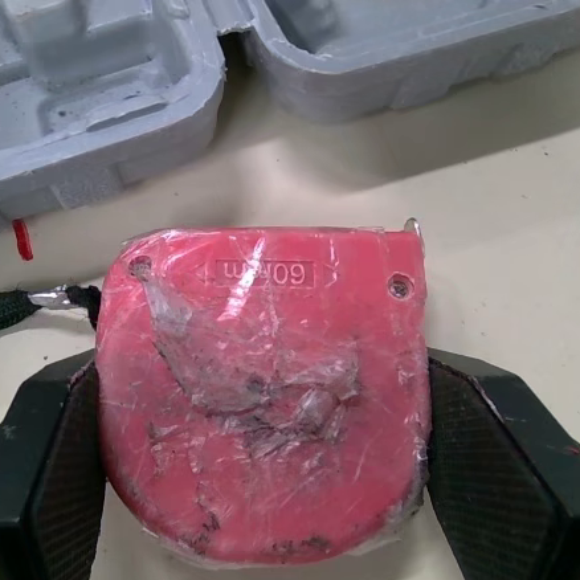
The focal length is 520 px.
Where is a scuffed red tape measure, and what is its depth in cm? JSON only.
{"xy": [261, 358], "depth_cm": 8.3}
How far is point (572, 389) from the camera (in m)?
0.097
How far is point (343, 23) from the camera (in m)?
0.117
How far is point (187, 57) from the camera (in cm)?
9.9
